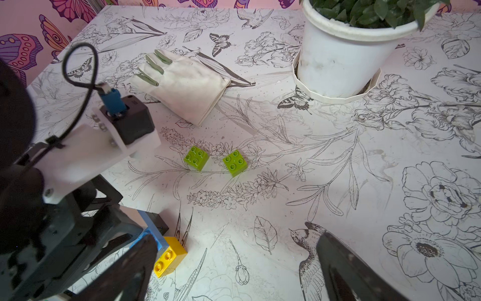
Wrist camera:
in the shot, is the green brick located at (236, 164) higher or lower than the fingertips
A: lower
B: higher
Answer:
B: higher
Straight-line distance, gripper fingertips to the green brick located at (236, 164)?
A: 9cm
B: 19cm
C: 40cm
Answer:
B: 19cm
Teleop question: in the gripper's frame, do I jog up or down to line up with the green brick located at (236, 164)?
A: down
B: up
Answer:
A: down
